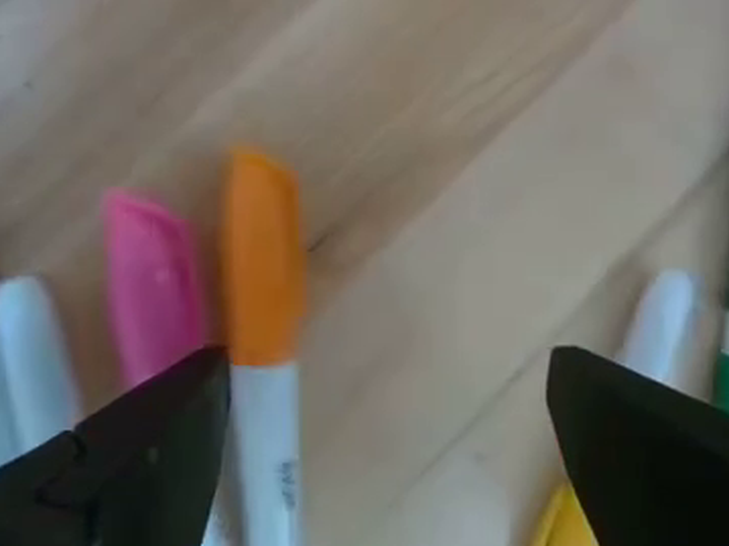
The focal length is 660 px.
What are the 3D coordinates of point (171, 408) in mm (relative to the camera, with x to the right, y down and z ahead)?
(-24, 17, 80)

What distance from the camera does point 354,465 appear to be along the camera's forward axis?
0.449 feet

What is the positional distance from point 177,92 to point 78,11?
2.0 cm

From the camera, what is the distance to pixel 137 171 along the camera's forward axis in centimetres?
11.2

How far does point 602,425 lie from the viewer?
0.301 feet

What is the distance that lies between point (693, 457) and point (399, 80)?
83 mm

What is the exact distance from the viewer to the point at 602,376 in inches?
3.71

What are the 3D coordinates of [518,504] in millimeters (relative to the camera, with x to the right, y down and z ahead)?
(36, 54, 154)

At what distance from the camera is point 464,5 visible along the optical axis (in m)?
0.128

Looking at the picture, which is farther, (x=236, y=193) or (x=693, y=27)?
(x=693, y=27)

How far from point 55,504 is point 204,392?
0.032 m

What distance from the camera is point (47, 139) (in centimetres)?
10.6

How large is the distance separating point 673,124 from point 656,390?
8.5cm

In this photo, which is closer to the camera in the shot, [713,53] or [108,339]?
[108,339]

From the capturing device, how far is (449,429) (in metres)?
0.144

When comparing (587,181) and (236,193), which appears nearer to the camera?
(236,193)

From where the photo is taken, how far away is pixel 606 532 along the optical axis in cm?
9.2

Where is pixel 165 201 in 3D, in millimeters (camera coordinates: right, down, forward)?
(-35, -13, 114)

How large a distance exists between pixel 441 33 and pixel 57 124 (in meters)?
0.072

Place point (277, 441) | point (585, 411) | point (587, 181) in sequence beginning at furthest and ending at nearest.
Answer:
point (587, 181) → point (277, 441) → point (585, 411)

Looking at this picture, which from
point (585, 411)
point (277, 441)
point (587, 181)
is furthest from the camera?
point (587, 181)

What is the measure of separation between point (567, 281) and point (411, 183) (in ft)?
0.145

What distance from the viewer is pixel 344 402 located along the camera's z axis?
0.133 meters
